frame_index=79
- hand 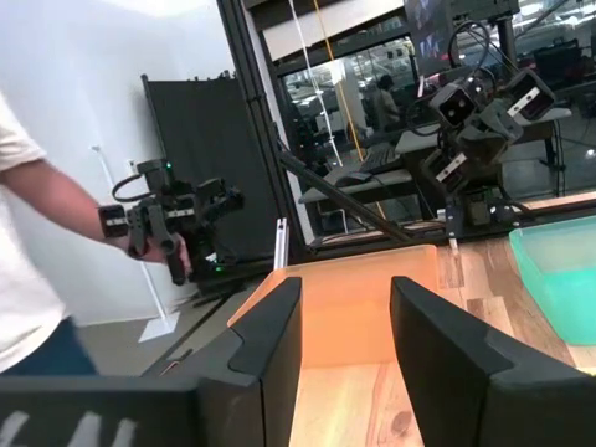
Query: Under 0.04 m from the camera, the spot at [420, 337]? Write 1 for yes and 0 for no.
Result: 0
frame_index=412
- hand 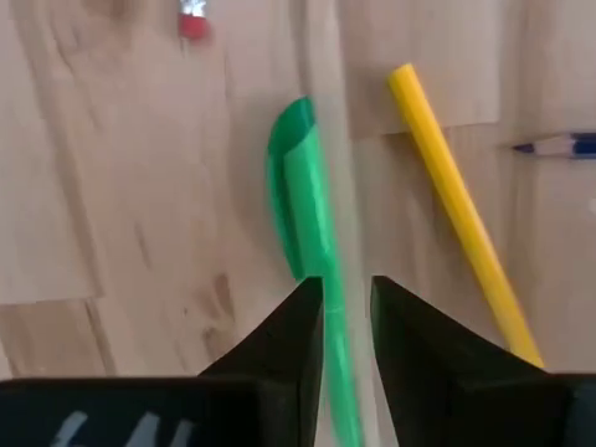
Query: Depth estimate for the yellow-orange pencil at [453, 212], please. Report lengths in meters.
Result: 0.12 m
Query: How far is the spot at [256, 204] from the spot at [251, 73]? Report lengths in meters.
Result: 0.04 m
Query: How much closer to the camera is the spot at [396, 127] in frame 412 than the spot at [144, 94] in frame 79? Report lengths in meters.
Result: 3.08 m
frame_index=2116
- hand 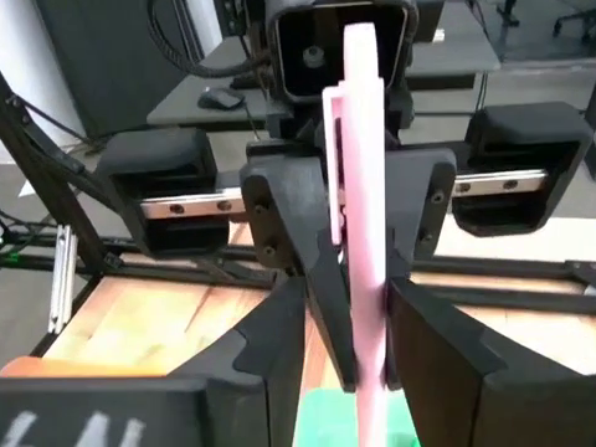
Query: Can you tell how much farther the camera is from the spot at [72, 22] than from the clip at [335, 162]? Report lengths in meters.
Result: 2.41 m
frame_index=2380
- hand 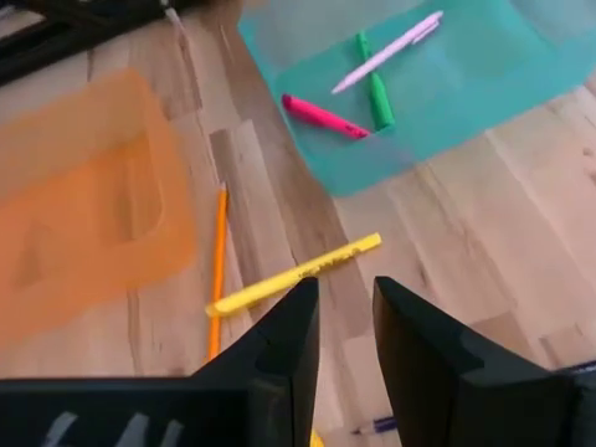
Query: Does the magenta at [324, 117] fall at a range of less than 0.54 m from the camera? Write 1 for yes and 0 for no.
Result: 1
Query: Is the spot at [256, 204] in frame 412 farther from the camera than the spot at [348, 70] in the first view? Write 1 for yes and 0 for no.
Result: 0
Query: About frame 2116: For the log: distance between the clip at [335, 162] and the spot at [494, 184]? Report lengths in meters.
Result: 0.10 m
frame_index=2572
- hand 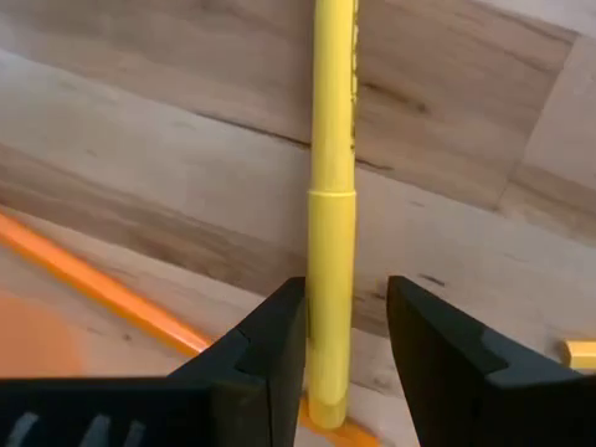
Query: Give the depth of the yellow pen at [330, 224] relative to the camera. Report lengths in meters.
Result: 0.10 m
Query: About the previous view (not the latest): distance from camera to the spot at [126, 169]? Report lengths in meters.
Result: 0.40 m
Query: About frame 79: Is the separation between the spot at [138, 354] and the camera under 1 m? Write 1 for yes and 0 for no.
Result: 0
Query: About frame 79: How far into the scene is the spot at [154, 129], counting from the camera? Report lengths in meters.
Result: 3.25 m
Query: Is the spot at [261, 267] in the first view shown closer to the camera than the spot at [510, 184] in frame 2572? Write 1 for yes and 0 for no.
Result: 0
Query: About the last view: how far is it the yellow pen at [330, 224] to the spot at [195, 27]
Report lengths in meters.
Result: 0.06 m
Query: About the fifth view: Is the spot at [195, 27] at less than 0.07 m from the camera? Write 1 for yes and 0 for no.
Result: 0
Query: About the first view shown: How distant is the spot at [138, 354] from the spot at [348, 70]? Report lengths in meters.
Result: 3.05 m
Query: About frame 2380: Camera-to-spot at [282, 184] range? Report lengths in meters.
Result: 0.35 m
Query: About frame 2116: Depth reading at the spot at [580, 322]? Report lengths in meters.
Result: 0.47 m
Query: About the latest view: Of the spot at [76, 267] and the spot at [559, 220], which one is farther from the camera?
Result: The spot at [76, 267]
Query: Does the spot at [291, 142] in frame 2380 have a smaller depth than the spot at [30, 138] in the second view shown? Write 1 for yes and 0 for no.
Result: 0
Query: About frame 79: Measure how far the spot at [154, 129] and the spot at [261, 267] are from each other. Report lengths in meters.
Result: 2.73 m
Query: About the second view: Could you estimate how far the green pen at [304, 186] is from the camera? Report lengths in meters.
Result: 0.12 m
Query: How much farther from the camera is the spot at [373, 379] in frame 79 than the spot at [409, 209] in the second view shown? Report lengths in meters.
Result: 0.30 m
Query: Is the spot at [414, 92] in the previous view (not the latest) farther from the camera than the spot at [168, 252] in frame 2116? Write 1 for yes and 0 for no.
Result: 1
